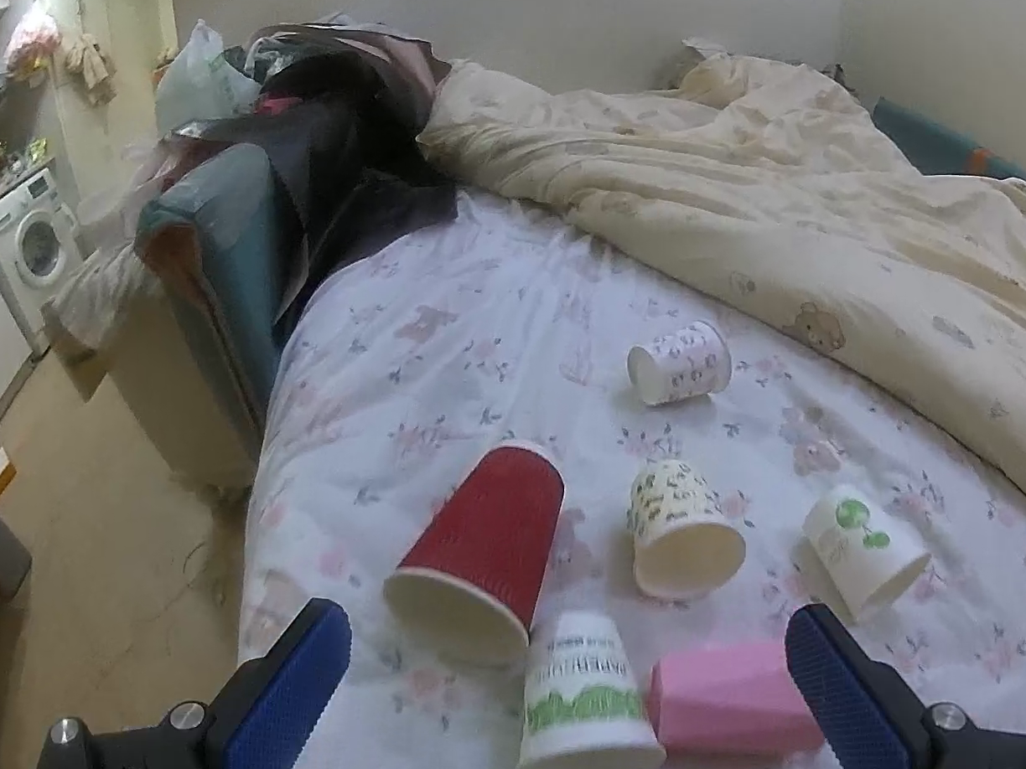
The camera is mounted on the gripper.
1. Treating the image as a 2D array with row 0 at the bottom, is the red ribbed cup at pixel [484, 570] in a lower-numbered row than the pink faceted cup at pixel [728, 700]?
No
2. Along the image's horizontal, which way should someone push the floral cup at pixel [681, 529] to move it toward the red ribbed cup at pixel [484, 570], left or right?
Left
3. If the green-leaf cup at pixel [862, 554] were mistakenly moved to exactly where the small patterned cup at pixel [681, 363] is, would it shift to the right or left?
Left
4. Which way should the pink faceted cup at pixel [728, 700] be pushed to move it toward the middle of the photo, left or right?
Left
5. Going straight to the green-leaf cup at pixel [862, 554] from the floral cup at pixel [681, 529], does the wrist move toward the image's right or left side?
Right
6. Put a dot at the midpoint of the pink faceted cup at pixel [728, 700] and the red ribbed cup at pixel [484, 570]: is the red ribbed cup at pixel [484, 570] to the dot's left or right?
Left
